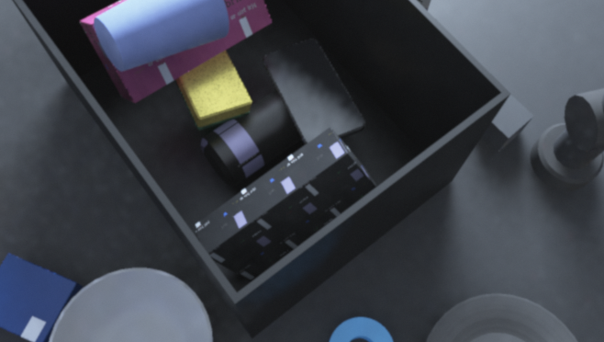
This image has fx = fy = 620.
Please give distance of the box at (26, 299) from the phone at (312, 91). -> About 37.9 centimeters.
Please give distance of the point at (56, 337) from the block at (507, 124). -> About 54.8 centimeters.
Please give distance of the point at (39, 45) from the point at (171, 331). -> About 41.3 centimeters.
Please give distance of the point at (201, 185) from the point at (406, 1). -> About 32.2 centimeters.
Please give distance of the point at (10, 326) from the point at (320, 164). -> About 36.6 centimeters.
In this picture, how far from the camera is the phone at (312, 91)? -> About 70.1 centimeters.
